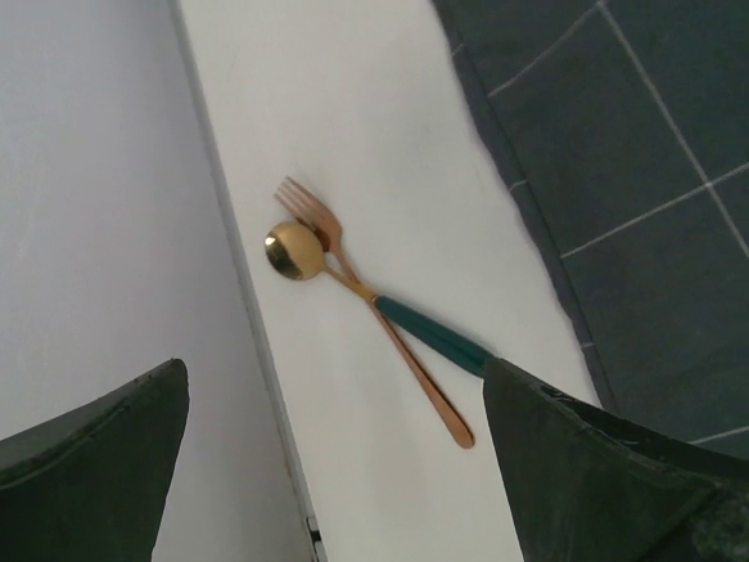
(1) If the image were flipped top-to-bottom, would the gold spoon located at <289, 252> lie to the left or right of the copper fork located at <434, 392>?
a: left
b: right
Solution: a: left
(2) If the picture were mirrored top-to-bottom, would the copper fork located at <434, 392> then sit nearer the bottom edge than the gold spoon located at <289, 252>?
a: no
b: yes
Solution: a: no
